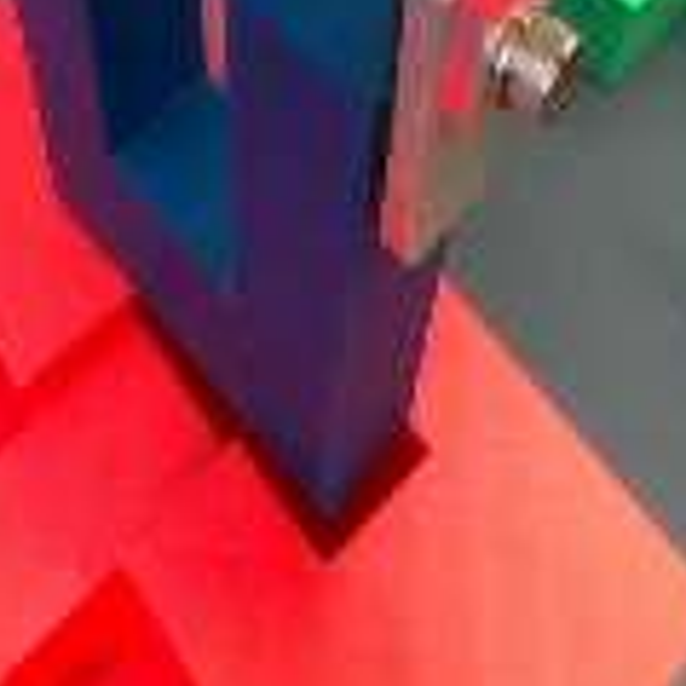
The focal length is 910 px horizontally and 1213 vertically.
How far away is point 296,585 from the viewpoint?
0.200 metres

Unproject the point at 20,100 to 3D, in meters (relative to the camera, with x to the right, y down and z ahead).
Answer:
(-0.092, -0.052, 0.249)

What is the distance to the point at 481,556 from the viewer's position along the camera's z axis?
206 millimetres

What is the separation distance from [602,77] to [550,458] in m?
0.167

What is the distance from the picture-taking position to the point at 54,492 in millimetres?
213

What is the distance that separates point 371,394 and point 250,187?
46 mm

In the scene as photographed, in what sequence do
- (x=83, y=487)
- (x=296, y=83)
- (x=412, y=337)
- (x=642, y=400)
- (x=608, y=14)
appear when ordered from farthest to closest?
(x=608, y=14) → (x=642, y=400) → (x=83, y=487) → (x=412, y=337) → (x=296, y=83)

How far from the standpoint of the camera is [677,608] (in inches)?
8.09

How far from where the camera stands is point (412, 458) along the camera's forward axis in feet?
0.744

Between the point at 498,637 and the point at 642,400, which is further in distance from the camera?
the point at 642,400

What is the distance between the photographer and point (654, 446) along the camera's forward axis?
0.285 m

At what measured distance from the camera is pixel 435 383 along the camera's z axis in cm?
22.4

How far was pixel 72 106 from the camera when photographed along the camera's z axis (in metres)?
0.202

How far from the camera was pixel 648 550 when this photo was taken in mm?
211

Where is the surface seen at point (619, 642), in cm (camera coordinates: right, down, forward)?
(6.0, 4.9, 20.1)

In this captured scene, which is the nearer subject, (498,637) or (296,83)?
(296,83)

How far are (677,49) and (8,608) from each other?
29.2 centimetres

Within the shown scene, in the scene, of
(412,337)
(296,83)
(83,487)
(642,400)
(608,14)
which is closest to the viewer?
(296,83)

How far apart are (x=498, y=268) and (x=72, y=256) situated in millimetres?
145

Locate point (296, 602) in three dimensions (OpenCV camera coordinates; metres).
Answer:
(-0.010, 0.042, 0.198)

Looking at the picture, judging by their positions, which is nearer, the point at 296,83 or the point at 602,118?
the point at 296,83

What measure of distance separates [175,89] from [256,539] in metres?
0.080

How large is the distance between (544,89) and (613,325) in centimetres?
20.0
